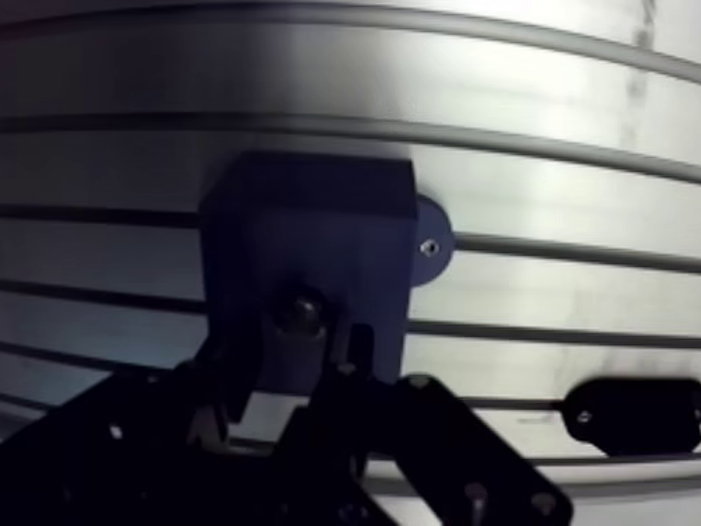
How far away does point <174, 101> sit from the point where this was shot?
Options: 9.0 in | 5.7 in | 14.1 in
9.0 in
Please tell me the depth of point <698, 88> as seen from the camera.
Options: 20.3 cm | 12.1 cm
20.3 cm
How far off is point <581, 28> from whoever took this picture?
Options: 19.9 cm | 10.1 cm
19.9 cm
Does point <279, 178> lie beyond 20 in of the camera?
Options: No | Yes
No
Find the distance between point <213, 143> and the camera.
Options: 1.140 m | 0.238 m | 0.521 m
0.238 m
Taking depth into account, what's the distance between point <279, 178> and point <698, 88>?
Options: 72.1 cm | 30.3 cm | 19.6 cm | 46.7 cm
19.6 cm
